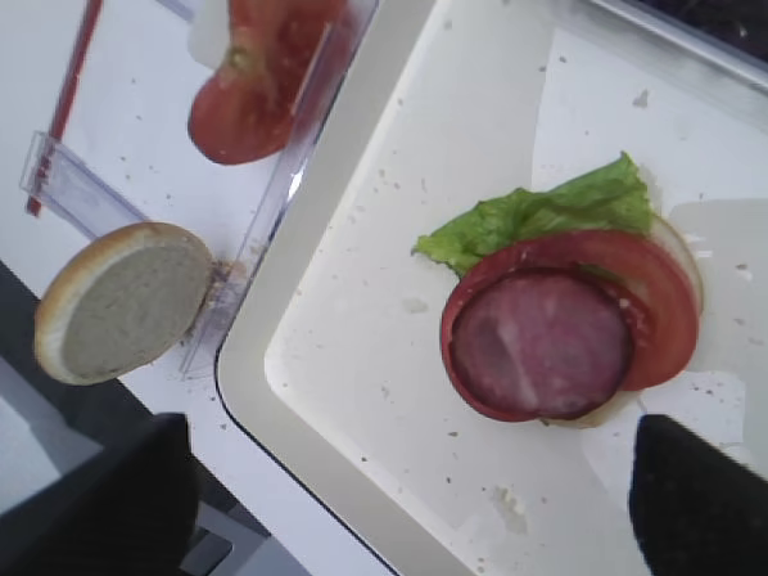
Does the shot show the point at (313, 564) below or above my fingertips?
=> Below
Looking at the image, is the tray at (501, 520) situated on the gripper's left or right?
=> Right
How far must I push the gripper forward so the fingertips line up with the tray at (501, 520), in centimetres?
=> Around 11.7cm
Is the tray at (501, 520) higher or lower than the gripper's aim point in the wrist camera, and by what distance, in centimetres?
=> Down: 11.9cm
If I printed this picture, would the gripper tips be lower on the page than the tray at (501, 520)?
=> No
